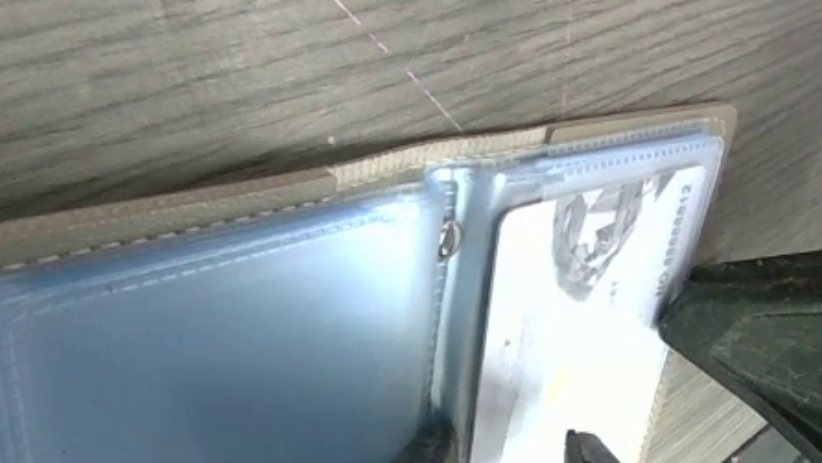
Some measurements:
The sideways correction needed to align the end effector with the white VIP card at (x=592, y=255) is 1.6 cm right.
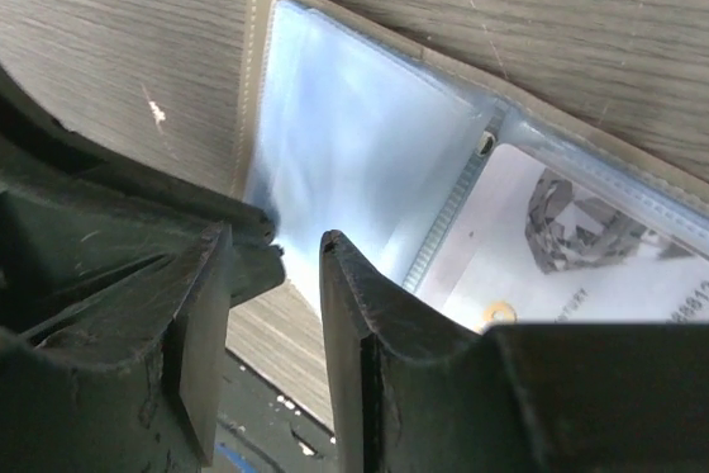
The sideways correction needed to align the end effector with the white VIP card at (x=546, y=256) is 6.3 cm right.
